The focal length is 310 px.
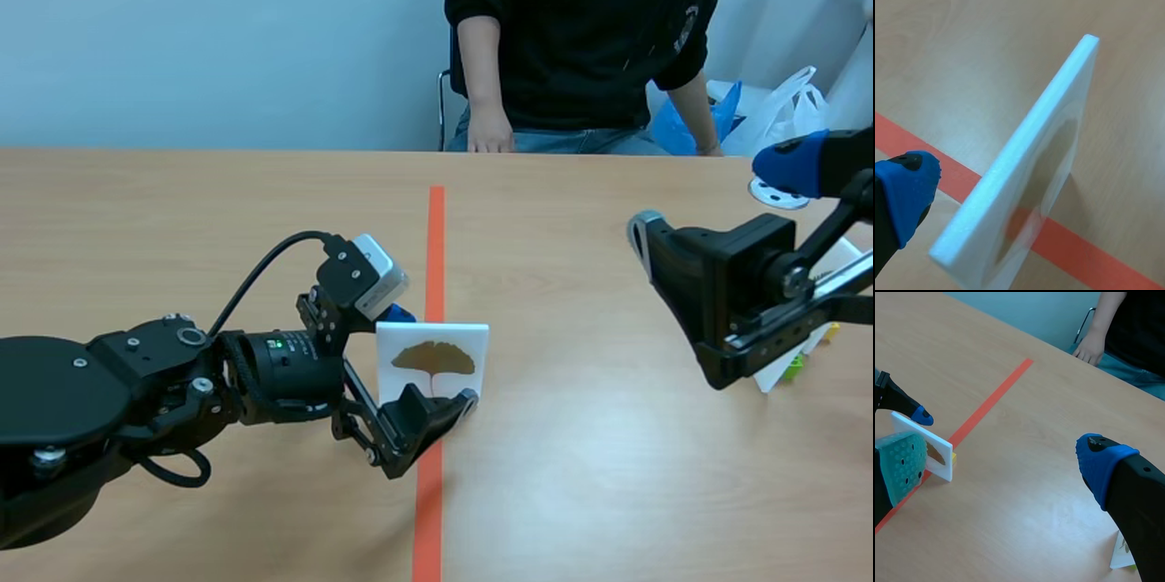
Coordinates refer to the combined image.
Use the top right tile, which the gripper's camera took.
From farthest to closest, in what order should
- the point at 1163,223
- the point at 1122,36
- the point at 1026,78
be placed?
1. the point at 1122,36
2. the point at 1026,78
3. the point at 1163,223

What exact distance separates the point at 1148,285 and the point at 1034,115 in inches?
4.62

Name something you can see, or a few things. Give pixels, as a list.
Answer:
- card (1047,160)

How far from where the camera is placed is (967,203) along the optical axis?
0.228 ft

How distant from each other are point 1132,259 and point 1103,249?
15 mm

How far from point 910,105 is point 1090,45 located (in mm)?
143

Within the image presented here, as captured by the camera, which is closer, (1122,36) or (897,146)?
(897,146)

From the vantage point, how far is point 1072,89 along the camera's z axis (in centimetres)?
9.5

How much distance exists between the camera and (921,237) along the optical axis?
0.163m

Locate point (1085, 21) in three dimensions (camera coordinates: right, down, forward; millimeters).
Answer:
(52, -99, 248)

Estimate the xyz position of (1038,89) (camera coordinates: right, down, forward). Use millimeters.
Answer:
(13, -38, 213)

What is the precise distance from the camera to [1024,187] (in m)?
0.091

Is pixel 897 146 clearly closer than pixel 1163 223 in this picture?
No

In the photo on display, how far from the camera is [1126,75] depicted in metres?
0.219

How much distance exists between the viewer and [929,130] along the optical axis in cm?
19.7

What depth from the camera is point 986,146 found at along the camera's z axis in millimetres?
191

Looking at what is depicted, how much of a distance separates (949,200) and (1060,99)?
10.8cm

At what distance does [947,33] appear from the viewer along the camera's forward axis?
0.791ft
